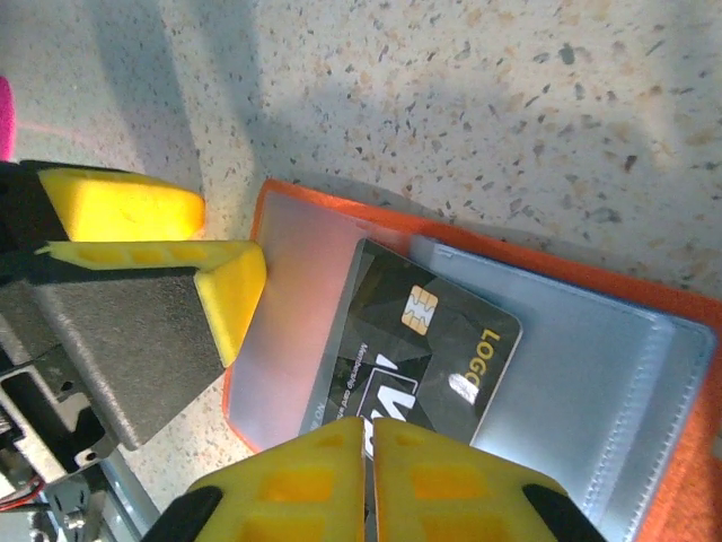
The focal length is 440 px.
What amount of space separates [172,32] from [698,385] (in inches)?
9.51

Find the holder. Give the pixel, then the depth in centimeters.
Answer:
[677,311], 9.0 centimeters

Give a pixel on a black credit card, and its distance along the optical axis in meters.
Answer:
[434,328], 0.121 meters

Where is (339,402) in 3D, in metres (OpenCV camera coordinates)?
(-0.008, 0.041, 0.144)

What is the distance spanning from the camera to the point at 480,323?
4.46 inches

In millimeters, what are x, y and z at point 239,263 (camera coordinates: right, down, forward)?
(-38, -4, 137)

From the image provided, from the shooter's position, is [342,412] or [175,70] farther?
[175,70]

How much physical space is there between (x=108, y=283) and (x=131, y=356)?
0.070 feet

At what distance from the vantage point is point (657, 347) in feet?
0.303

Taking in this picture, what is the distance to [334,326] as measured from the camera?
0.146 meters

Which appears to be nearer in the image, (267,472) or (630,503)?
(267,472)

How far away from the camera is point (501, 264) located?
0.112 m

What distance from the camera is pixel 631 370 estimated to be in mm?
95

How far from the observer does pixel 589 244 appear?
10.1 cm

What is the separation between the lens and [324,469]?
0.231 feet

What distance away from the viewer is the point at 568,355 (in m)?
0.103

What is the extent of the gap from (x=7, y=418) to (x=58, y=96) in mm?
280

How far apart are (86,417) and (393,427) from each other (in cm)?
9.5

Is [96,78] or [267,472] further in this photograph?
[96,78]
